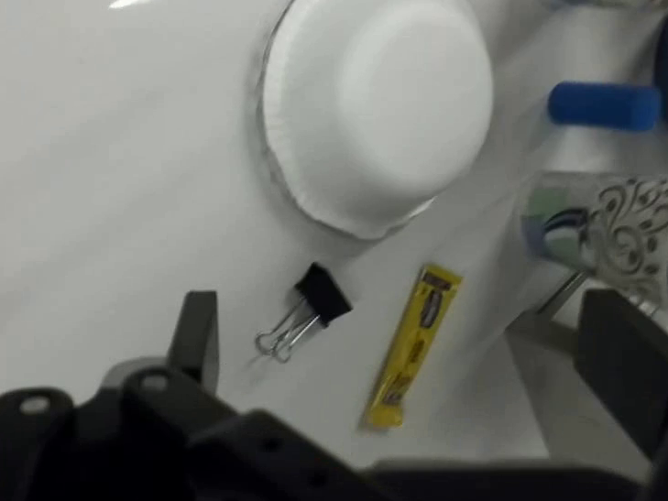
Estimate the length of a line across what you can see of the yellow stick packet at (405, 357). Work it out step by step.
Real size ≈ 11.0 cm
Edge pixels: (376, 428), (444, 268)
Apparent size = √((444 - 376)² + (428 - 268)²) = 174 px
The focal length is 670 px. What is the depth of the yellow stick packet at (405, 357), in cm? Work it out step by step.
Distance from the camera = focal length × real size / apparent size = 670 × 11.0 / 174 = 42.4 cm
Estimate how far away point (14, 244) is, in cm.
28.5
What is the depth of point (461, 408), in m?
0.47
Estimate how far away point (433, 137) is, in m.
0.34
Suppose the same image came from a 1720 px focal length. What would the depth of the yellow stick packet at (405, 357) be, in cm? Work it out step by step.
Distance from the camera = focal length × real size / apparent size = 1720 × 11.0 / 174 = 108.7 cm
